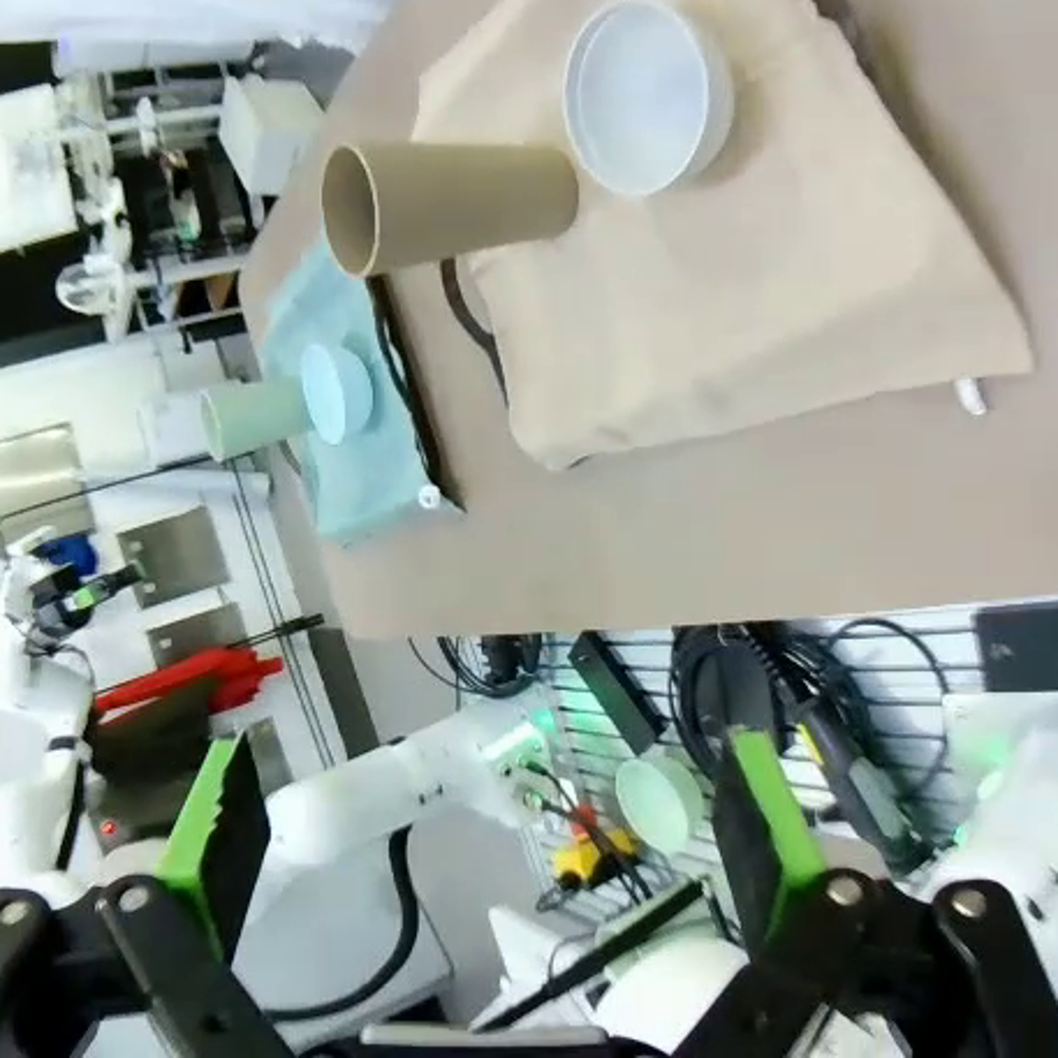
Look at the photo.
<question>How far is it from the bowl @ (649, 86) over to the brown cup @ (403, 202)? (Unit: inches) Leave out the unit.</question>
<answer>6.4</answer>
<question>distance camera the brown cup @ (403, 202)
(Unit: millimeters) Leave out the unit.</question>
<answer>472</answer>
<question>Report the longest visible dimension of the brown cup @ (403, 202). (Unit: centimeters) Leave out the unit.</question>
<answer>17.2</answer>
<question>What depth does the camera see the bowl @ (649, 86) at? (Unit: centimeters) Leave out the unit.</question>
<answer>44.7</answer>
